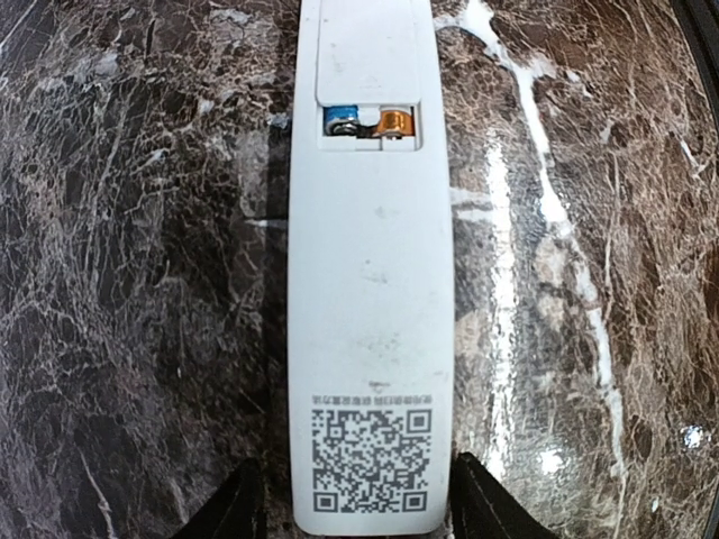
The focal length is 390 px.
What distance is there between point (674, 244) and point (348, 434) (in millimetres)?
122

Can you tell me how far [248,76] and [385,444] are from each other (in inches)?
4.24

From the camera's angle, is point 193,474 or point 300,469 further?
point 193,474

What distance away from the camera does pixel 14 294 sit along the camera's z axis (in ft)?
0.33

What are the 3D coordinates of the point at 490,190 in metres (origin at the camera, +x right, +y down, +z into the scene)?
(0.039, -0.023, 0.101)

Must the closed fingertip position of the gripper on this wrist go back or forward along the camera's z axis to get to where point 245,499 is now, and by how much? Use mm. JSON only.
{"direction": "back", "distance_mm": 17}

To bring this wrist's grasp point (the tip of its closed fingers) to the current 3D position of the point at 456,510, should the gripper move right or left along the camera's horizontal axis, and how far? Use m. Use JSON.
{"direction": "right", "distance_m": 0.025}

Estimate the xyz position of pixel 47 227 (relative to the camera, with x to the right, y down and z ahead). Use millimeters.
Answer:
(-103, -15, 103)

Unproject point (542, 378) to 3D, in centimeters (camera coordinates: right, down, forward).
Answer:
(5.4, 3.0, 9.7)

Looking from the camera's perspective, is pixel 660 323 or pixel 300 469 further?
pixel 660 323

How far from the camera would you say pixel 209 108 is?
0.10m

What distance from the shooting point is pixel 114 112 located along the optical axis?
10.6 cm

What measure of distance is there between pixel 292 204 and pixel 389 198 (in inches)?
0.81

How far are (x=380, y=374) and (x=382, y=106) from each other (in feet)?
0.19

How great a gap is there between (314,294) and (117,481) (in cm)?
9.3

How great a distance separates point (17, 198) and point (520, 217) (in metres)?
0.17

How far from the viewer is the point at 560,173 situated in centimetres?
10.2

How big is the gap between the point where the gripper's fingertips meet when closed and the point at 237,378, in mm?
41

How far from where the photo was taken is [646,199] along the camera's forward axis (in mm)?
101

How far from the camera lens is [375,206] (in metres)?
0.08

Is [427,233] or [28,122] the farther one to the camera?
[28,122]

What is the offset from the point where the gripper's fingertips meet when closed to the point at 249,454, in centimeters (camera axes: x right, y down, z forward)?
(-3.0, -0.3, 0.4)

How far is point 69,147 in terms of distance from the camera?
10.5 cm

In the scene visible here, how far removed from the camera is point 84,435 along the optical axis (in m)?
0.10

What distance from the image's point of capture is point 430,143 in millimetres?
81
